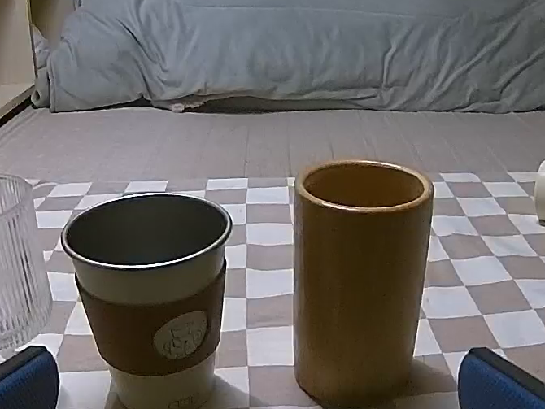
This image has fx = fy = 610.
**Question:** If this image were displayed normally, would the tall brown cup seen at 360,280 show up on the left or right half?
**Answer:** right

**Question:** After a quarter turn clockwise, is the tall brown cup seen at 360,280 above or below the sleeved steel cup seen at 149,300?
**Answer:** below

